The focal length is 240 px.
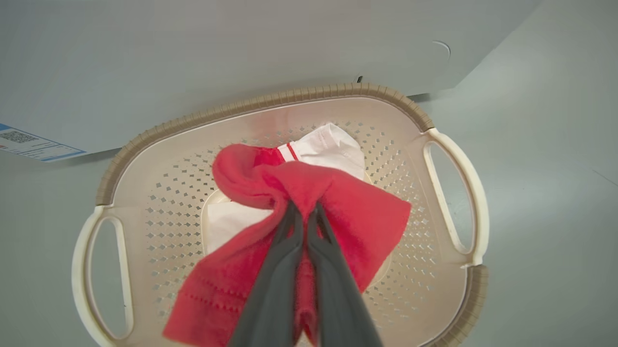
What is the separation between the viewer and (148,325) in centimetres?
18.5

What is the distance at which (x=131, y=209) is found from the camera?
0.644 ft

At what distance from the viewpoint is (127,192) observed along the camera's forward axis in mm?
193

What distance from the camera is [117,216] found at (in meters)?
0.183

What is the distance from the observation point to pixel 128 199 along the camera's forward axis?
194mm

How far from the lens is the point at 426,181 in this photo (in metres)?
0.205

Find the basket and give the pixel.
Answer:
(289, 96)

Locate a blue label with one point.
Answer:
(33, 144)
